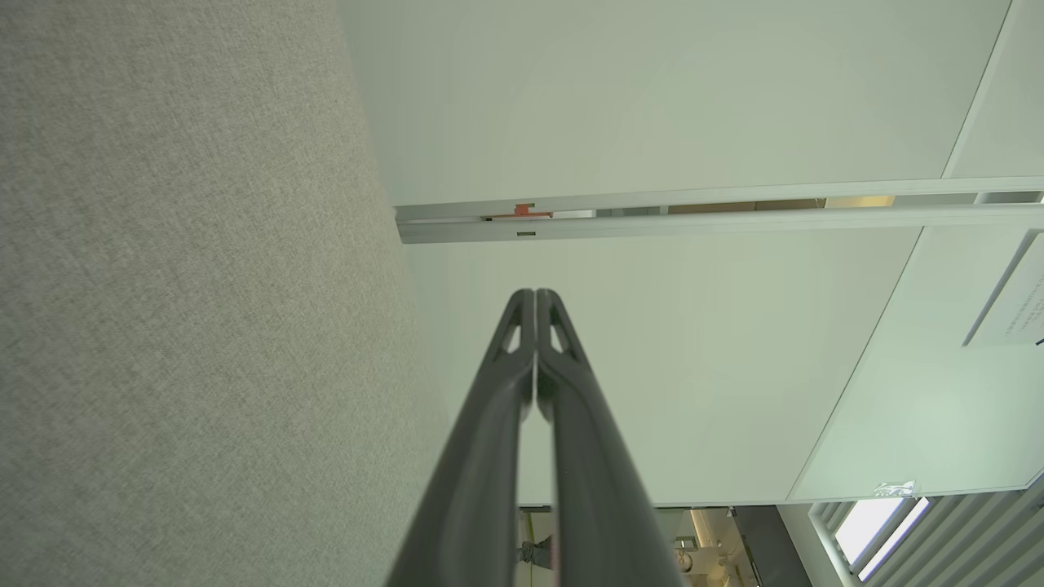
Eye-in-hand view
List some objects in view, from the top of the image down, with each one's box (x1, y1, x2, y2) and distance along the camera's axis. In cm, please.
- white cabinet: [340, 0, 1008, 205]; 64.1 cm
- white cabinet: [790, 226, 1044, 501]; 103.9 cm
- white cabinet: [406, 227, 920, 505]; 90.8 cm

